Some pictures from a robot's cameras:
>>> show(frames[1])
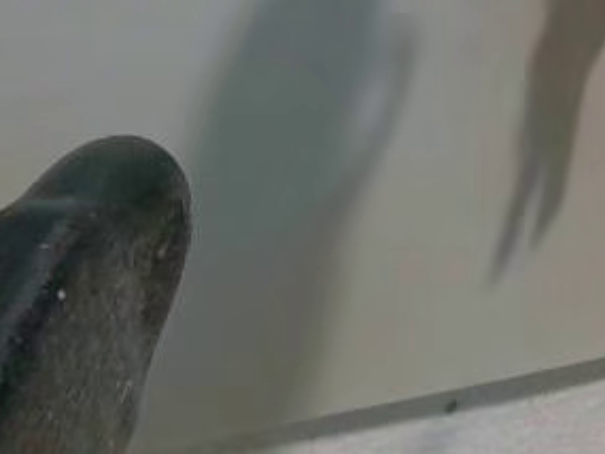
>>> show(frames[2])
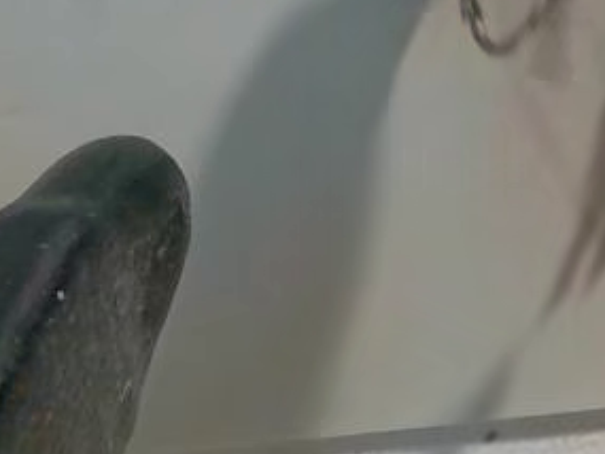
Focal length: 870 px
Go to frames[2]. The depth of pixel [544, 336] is 0.25 m.
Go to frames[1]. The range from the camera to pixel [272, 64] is 0.19 m.
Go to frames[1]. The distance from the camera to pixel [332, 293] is 0.22 m.
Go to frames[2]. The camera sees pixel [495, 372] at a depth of 0.25 m.
